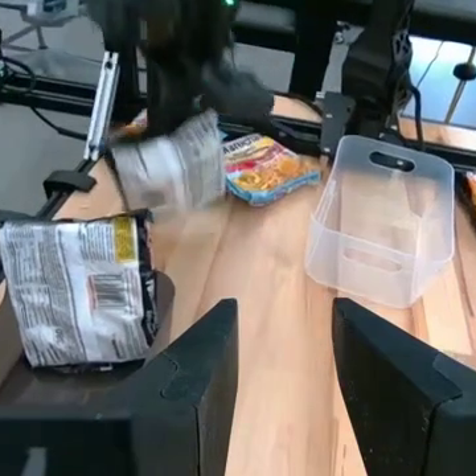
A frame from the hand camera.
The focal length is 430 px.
Prompt: Quick sanity check: is the black Maruchan Fire Noodle packet at (77,263) closer than 5 in to the end effector tips?
Response: No.

